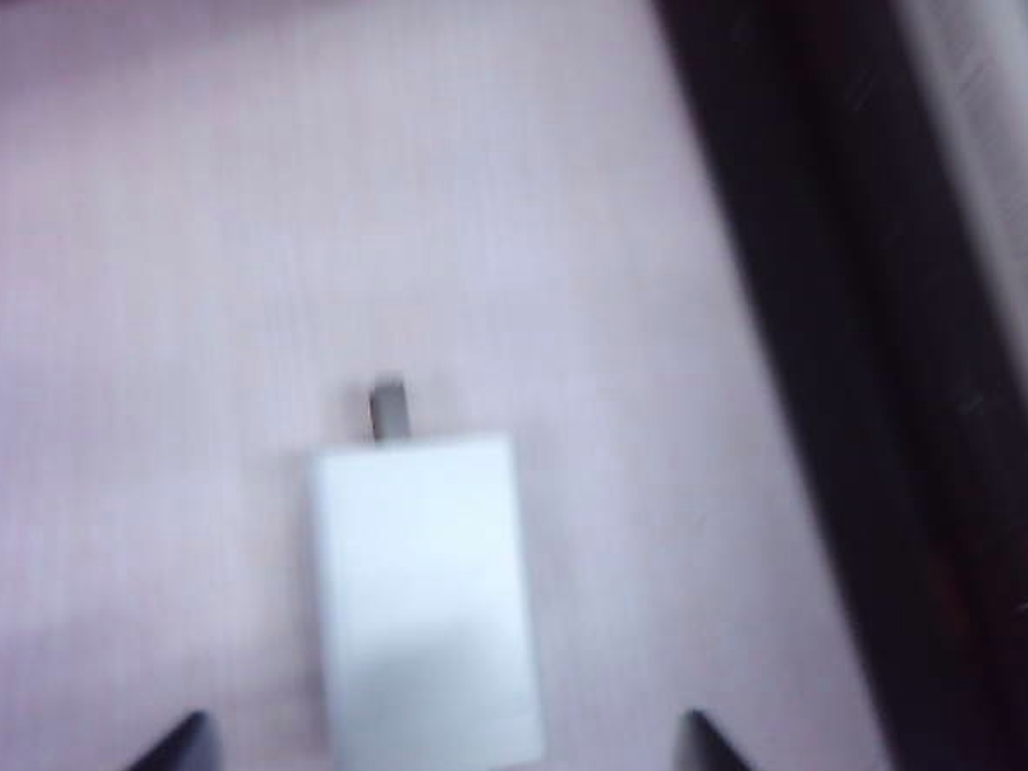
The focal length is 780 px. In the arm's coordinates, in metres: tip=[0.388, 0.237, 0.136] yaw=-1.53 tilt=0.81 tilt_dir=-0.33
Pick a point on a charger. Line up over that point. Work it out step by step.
Charger: at (424, 605)
Going straight down, the gripper lands at: (366, 660)
Error right in the picture ≈ 0.010 m
Error up in the picture ≈ 0.010 m
Picture right, in the arm's axes = (cos(yaw), sin(yaw)) = (cos(-1.53), sin(-1.53)) = (0.041, -0.999)
Picture up, in the arm's axes = (-sin(yaw), cos(yaw)) = (0.999, 0.041)
Move = error right * picture right + error up * picture up = 0.010 * (0.041, -0.999) + 0.010 * (0.999, 0.041) = (0.010, -0.010) m
Target = tip + move = (0.388, 0.237) + (0.010, -0.010) = (0.398, 0.227) m
Length of the move = sqrt(0.010^2 + (-0.010)^2) = 0.014 m
Lined up before moving (within 0.02 m)? 0.014 < 0.02, so yes
